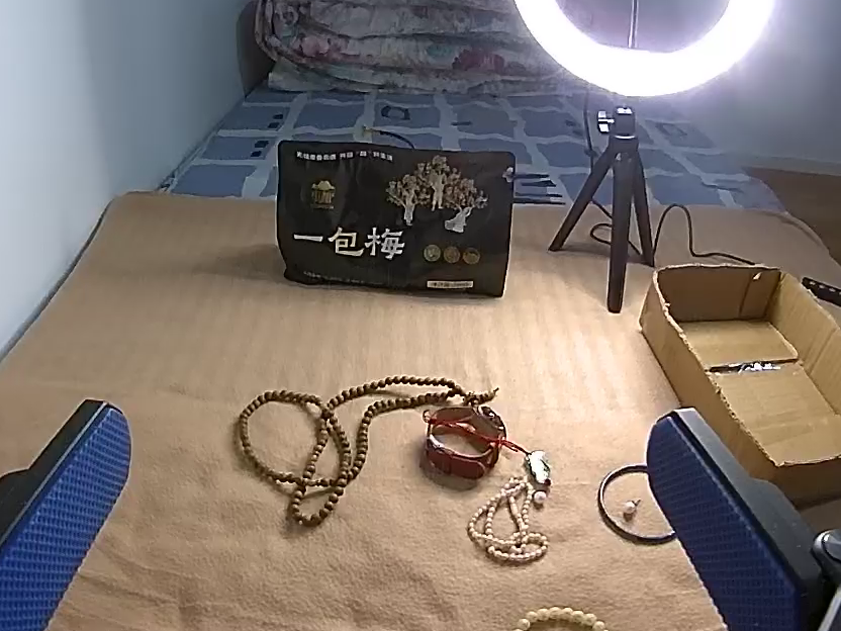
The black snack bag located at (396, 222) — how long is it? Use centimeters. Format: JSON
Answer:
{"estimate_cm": 23.4}
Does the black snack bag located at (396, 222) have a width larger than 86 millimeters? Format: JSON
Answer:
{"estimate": true}
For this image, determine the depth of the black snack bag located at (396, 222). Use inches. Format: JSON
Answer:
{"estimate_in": 24.2}
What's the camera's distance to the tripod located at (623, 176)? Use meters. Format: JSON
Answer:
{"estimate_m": 0.602}
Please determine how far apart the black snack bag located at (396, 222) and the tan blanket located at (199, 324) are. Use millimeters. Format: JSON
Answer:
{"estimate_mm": 216}
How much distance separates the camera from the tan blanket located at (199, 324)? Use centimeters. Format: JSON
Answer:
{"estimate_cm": 57.2}
